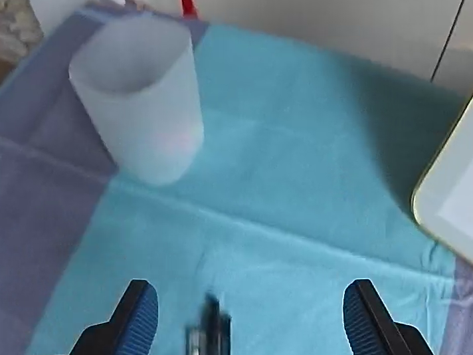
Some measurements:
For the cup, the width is 7.0 cm.
